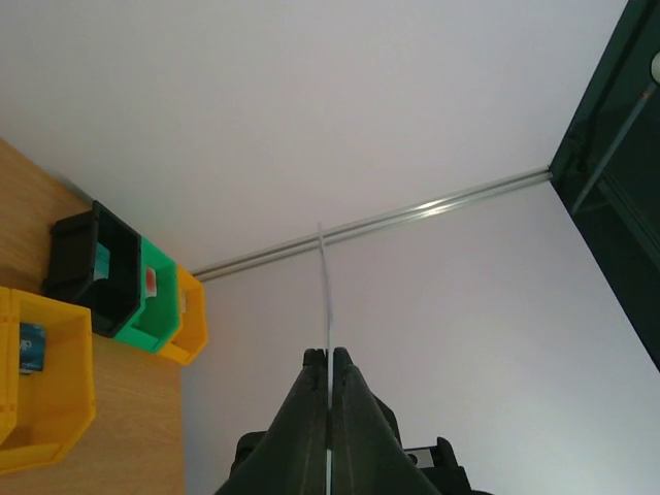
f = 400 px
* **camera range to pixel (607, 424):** 28.8 inches.
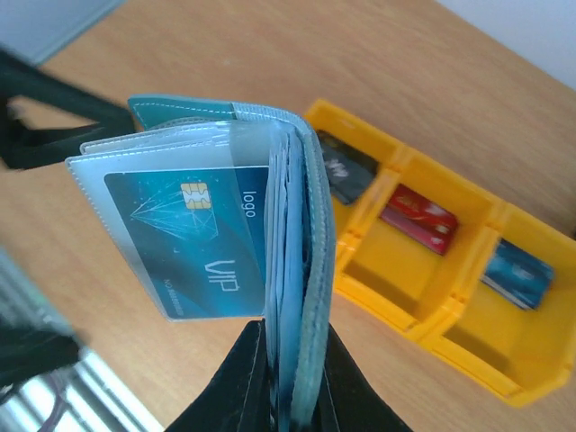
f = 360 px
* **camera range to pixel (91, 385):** 15.7 inches.
